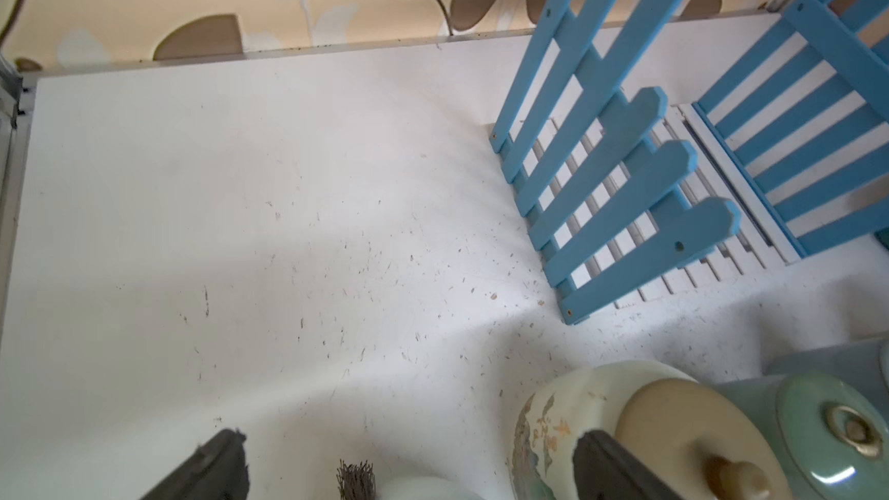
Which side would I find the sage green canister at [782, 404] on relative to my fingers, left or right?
Easy: right.
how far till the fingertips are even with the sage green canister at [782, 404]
It's 9.4 centimetres.
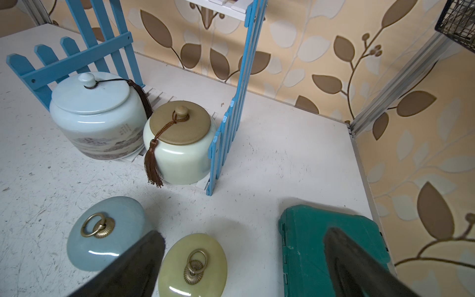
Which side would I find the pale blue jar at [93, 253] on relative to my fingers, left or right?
Easy: left.
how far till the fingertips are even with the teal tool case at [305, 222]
It's 14.8 centimetres.
